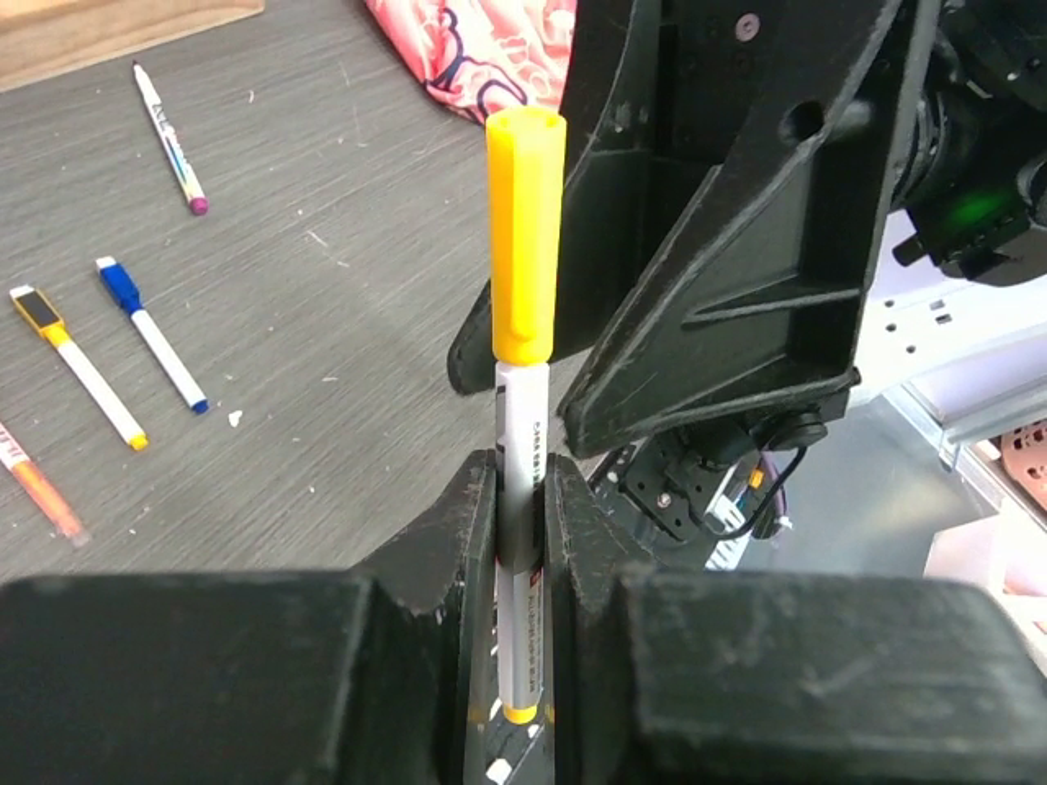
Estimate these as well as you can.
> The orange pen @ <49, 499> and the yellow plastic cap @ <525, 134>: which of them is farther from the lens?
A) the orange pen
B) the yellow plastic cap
A)
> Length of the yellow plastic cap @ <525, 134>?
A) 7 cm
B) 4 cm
B)
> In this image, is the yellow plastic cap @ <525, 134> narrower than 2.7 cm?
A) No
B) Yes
B)
